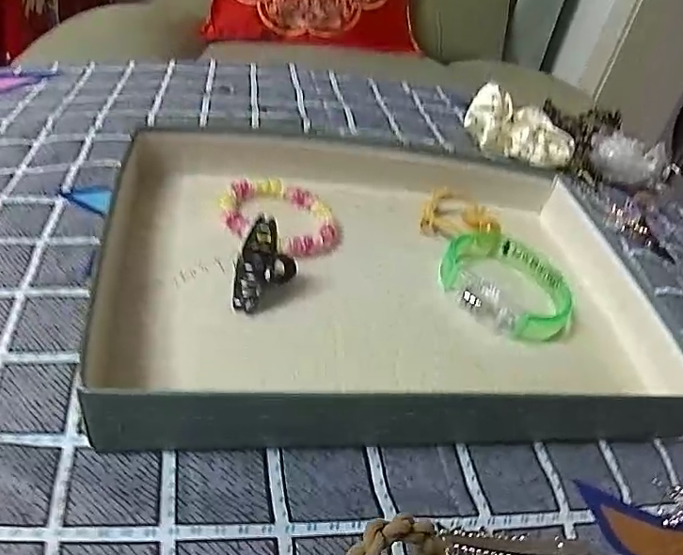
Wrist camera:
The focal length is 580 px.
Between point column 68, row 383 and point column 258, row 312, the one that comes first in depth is point column 68, row 383.
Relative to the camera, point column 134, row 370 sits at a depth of 222 millimetres.
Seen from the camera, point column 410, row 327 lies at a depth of 276 millimetres.
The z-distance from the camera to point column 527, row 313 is 284 millimetres.
